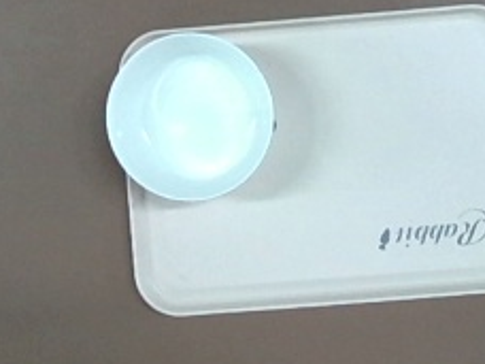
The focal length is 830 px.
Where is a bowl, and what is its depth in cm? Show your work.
Pixel: (190, 98)
Endpoints: (190, 32), (190, 201)
Apparent size = 201 - 32 = 169 px
Real size ~ 12.3 cm
Depth = focal length * real size / apparent size = 830 * 12.3 / 169 = 60.4 cm
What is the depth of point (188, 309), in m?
0.638
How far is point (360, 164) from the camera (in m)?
0.636
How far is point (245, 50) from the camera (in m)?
0.638
